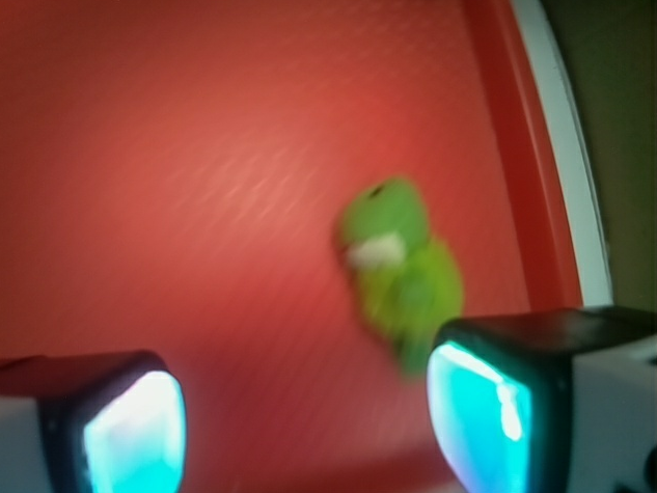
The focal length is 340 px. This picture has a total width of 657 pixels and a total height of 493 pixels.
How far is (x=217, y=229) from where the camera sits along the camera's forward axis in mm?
149

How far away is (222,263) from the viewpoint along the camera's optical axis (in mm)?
150

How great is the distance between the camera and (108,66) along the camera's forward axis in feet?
0.462

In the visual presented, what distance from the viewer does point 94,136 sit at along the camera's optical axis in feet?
0.459

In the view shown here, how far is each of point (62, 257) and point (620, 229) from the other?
274mm

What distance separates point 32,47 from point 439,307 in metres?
0.217

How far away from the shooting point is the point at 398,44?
16.4 cm

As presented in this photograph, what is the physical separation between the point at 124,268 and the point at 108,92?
78mm

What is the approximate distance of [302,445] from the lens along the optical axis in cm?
15.4

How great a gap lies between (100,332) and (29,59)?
0.128 meters

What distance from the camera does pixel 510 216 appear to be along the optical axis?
17.4 cm

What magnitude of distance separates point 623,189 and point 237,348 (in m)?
0.209

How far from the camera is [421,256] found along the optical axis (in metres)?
0.145

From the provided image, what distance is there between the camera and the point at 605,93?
166mm

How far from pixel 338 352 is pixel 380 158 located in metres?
0.093

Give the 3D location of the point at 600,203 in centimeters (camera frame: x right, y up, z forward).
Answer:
(15.0, 2.4, 18.5)

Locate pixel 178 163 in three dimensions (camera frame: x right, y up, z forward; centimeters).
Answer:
(-6.6, 3.7, 14.6)

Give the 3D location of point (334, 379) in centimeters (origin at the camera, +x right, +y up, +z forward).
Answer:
(0.3, -6.2, 15.8)
